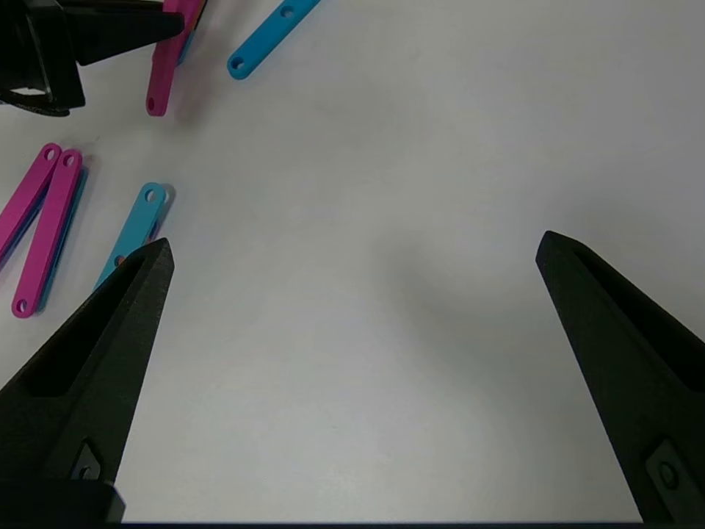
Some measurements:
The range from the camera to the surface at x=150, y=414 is 0.298 m.
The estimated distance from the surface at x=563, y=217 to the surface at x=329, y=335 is 0.150 m.
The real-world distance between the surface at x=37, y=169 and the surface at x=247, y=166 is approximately 0.168 m.
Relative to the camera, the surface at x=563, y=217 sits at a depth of 0.278 m.
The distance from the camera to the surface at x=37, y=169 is 0.347 m.
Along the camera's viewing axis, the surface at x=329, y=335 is 0.287 m out.
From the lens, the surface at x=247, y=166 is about 0.325 m away.
